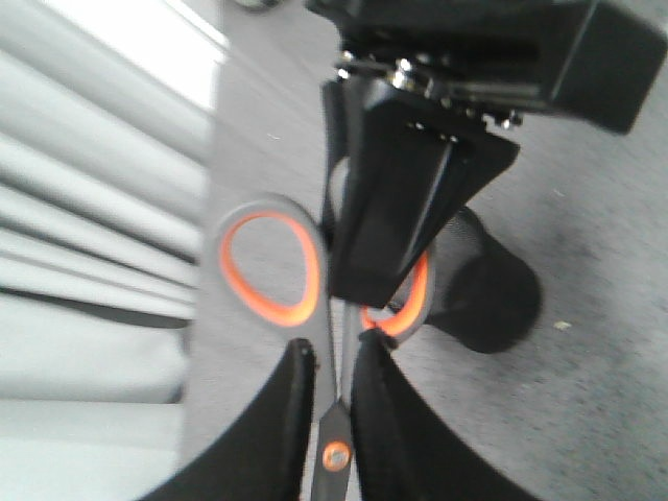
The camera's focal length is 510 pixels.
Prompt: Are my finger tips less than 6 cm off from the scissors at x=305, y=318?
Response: Yep

